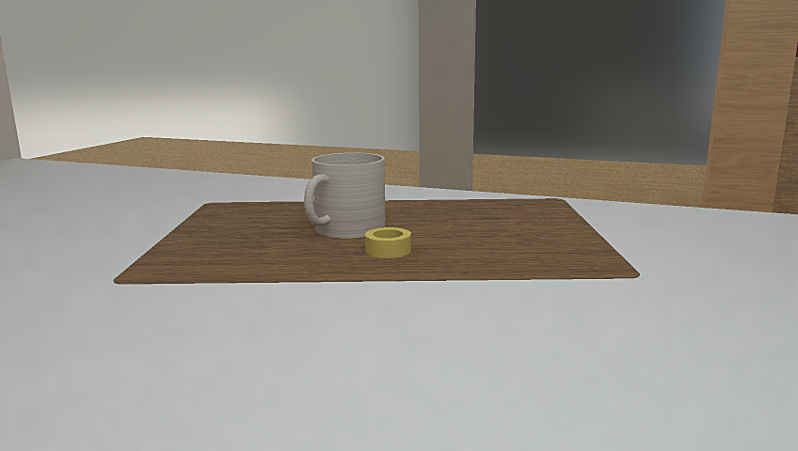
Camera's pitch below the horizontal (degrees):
16 deg
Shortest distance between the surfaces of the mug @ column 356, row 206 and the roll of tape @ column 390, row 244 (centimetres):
3 centimetres
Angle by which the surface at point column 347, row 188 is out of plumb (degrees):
0 deg
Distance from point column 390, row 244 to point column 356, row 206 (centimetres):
9 centimetres
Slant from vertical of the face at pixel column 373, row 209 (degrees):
1 deg
